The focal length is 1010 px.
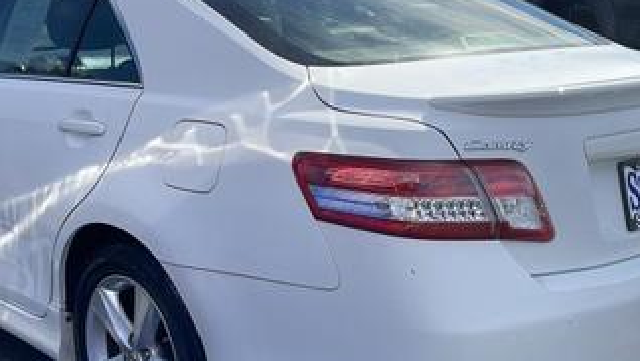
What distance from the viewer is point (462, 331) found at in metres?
2.25

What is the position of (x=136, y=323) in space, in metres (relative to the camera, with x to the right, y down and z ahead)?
(-0.55, 0.43, 3.02)

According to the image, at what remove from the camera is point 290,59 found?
2700 mm

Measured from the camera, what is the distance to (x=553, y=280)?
7.86ft

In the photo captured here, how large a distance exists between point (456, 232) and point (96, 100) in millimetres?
1339

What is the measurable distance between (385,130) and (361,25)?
76cm

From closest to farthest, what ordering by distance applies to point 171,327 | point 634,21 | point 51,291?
point 171,327 < point 51,291 < point 634,21

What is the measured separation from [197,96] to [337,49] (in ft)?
1.34

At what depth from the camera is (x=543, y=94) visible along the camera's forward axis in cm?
242

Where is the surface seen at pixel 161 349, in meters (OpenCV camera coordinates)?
(-0.47, 0.50, 2.96)

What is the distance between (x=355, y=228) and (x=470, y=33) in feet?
3.62

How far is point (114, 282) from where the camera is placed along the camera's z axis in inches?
120

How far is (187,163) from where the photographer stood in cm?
270

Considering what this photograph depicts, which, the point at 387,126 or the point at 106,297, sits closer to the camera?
the point at 387,126

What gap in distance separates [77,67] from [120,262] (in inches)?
29.4

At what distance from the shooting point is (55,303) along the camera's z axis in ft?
10.9

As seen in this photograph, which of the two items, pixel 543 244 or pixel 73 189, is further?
pixel 73 189

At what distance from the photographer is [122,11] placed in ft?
10.4

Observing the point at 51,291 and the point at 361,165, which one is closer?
the point at 361,165

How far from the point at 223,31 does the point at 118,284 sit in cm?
83

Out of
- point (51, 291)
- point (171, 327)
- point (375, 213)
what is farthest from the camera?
point (51, 291)

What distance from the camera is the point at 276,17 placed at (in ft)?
9.71

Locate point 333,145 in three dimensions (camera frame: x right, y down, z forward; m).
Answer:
(0.03, -0.08, 2.40)
